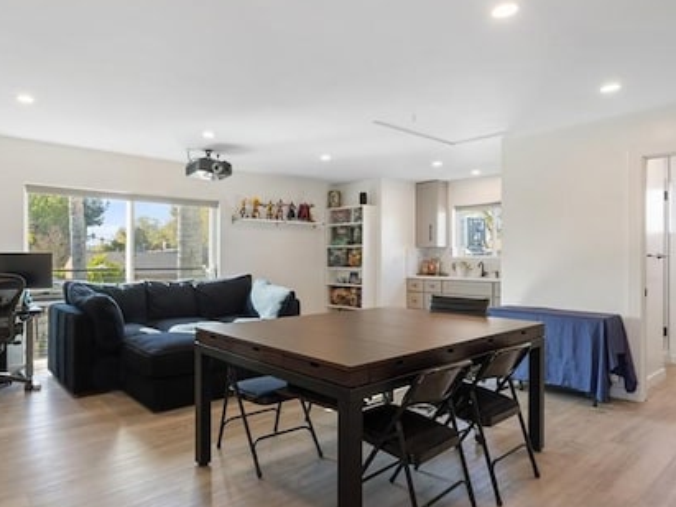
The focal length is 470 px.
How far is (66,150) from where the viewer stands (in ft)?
15.5

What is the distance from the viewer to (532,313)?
14.7 feet

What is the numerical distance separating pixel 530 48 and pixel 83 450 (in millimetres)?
3570

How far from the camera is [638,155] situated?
4.33m

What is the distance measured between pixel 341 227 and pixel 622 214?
3.88 meters

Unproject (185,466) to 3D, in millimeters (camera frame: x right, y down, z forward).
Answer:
(-874, 1211, 2501)

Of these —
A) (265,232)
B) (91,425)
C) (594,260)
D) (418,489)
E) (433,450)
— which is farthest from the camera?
(265,232)

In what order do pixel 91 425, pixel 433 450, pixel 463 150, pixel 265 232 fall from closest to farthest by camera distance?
pixel 433 450 → pixel 91 425 → pixel 463 150 → pixel 265 232

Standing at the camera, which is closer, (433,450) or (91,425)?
(433,450)

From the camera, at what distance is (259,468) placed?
250 cm

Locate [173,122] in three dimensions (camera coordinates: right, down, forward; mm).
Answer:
(-1479, -1158, 4055)

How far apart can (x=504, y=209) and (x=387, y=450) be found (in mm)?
3676

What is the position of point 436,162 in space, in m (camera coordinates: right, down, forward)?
(1.17, -1.12, 6.12)

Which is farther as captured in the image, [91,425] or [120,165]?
[120,165]

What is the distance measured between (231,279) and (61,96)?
285 centimetres

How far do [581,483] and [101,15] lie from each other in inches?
136

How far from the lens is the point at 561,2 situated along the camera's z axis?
7.99ft

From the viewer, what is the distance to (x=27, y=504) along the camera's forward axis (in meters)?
2.00

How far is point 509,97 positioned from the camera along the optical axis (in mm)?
3799

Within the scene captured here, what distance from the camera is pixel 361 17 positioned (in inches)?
96.7

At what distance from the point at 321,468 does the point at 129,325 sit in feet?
9.10

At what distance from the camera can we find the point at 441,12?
8.07ft

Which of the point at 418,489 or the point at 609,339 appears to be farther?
the point at 609,339
